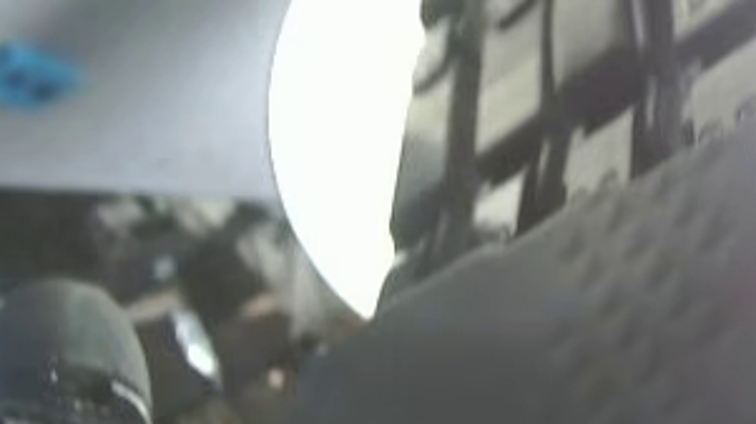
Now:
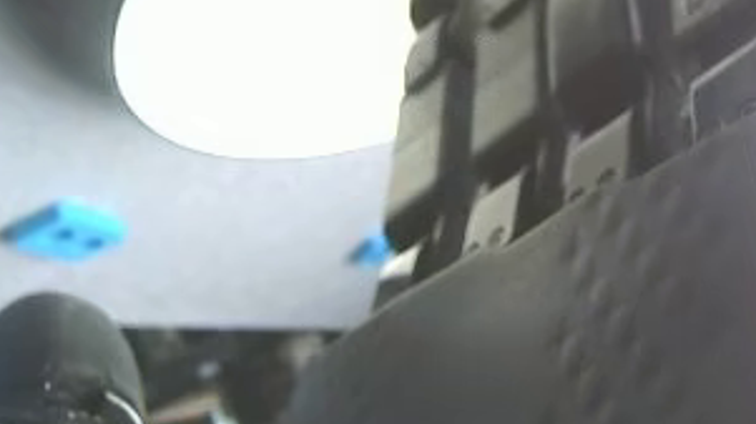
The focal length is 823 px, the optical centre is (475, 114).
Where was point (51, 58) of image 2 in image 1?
out of view
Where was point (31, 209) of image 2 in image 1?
out of view
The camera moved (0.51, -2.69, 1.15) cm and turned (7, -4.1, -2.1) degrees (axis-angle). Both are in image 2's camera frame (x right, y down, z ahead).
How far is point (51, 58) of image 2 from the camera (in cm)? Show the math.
Match in image 1: out of view, so can't triangulate
Estimated depth ≈ 24.3 cm
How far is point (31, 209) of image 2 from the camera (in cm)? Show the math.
Match in image 1: out of view, so can't triangulate
Estimated depth ≈ 31.3 cm
